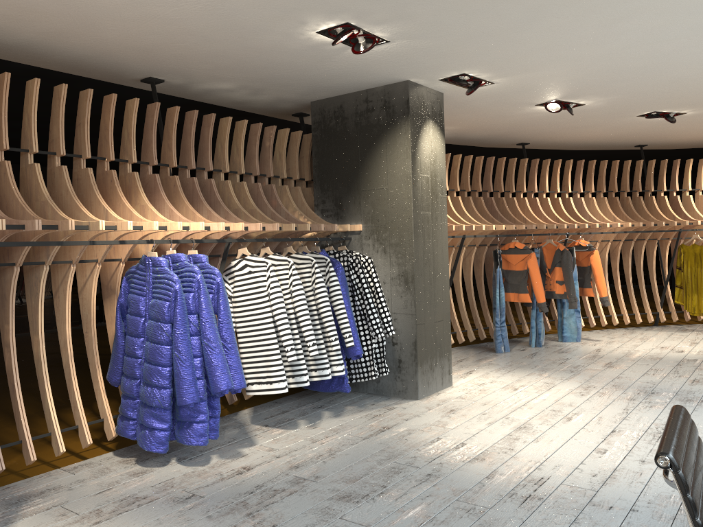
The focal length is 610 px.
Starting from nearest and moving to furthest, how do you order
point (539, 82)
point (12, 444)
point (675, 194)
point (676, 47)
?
point (12, 444), point (676, 47), point (539, 82), point (675, 194)

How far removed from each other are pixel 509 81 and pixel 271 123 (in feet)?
10.4

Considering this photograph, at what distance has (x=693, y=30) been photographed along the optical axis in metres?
4.23

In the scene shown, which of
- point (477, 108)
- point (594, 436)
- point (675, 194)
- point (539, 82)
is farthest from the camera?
point (675, 194)

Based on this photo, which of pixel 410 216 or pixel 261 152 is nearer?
pixel 410 216

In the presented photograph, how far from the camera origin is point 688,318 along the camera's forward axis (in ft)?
29.7

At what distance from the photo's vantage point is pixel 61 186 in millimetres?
4117

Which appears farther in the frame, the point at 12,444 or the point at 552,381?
the point at 552,381

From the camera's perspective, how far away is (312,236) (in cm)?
568

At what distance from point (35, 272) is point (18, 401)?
0.83 meters

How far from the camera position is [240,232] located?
493 cm

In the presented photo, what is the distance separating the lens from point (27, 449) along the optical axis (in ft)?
12.3

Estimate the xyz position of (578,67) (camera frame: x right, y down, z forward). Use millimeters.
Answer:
(1881, -1538, 5047)

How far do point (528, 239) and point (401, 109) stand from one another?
156 inches

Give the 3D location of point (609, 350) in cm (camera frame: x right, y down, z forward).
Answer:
(311, 117, 734)

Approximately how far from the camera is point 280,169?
19.3ft

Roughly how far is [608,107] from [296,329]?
4.38 m

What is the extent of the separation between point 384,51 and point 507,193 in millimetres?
4615

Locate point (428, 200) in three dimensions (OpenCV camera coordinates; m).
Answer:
(0.69, -0.47, 5.48)

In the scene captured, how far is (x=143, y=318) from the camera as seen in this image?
3953mm

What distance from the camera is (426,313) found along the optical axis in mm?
5424

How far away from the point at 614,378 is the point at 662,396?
73cm

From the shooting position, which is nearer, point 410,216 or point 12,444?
point 12,444
